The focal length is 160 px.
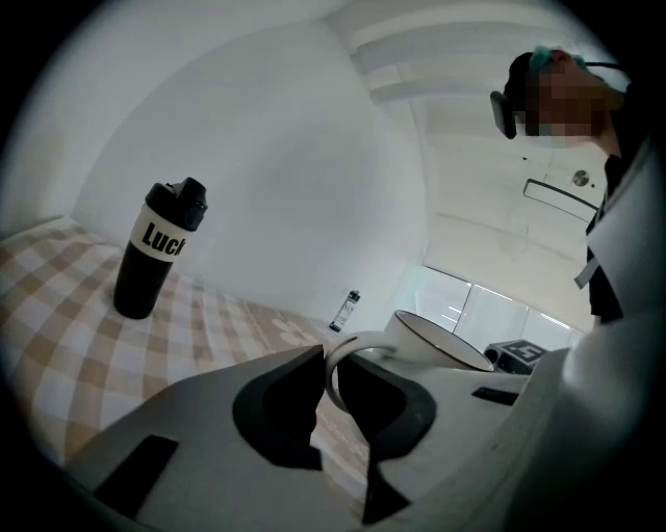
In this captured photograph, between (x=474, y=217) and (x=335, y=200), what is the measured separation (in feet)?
10.142

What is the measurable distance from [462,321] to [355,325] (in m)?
2.348

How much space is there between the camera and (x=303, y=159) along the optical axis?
49.4 centimetres

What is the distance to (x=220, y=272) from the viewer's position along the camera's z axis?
0.424m

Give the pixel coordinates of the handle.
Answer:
[358, 342]

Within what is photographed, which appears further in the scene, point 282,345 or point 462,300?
point 462,300

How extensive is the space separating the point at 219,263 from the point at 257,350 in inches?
11.49

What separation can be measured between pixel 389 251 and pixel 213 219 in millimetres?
1259

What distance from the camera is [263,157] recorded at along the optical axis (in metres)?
0.400

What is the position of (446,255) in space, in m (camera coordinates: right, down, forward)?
(2.106, -0.176, 2.530)

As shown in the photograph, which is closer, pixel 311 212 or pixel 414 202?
pixel 311 212

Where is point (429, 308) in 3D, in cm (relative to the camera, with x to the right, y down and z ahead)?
(181.7, 82.9, 264.0)

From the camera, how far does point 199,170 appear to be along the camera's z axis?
294 millimetres

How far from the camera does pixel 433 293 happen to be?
103.93 inches

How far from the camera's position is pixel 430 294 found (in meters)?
2.666

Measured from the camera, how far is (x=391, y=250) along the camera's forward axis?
4.427 feet

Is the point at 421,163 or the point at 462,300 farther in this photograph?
the point at 462,300

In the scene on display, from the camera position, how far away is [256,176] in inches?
16.07
